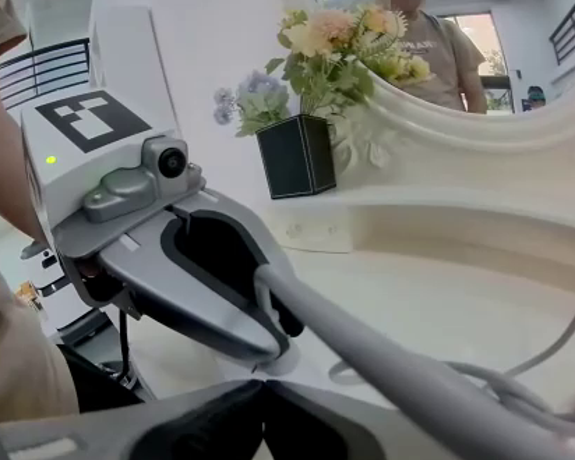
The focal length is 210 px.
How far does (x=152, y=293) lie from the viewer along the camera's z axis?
0.08 metres

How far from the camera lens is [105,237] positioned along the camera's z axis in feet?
0.28

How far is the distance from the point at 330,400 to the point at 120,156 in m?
0.16

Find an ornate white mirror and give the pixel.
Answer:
[473, 32]

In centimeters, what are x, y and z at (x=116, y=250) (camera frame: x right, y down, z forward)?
(-8.7, 0.7, 8.8)

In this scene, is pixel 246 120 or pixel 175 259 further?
pixel 246 120

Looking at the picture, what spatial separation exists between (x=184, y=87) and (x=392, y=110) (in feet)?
2.56

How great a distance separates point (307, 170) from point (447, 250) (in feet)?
0.80

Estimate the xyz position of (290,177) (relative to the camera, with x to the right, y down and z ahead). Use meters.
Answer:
(0.006, -0.085, 0.347)

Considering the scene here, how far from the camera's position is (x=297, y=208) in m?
0.35

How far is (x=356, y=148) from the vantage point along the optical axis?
37.8 centimetres

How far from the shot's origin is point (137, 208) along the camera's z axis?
0.347 ft

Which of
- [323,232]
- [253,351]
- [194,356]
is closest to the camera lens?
[253,351]

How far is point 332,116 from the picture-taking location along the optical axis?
13.68 inches

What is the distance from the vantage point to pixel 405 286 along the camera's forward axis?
9.01 inches

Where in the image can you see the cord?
(445, 402)

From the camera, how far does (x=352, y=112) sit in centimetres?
33.2

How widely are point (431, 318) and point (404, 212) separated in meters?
0.21

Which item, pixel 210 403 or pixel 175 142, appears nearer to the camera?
pixel 210 403
